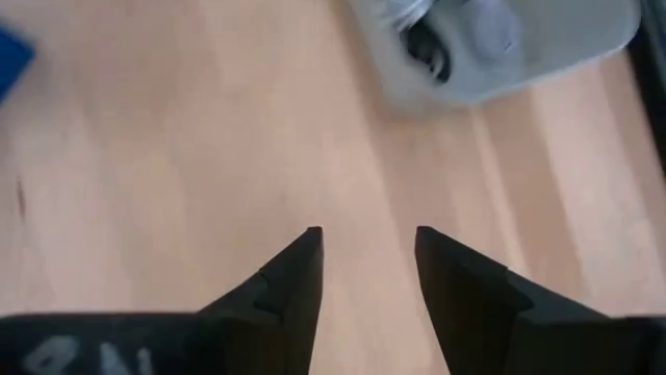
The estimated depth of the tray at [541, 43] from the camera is 25.1cm.
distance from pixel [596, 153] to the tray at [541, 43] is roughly 11.1cm
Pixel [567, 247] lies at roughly 27.8cm from the camera.
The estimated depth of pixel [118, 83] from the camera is 23.0cm.
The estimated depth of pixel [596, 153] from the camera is 28.6cm.
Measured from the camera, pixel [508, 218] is 27.1cm away.
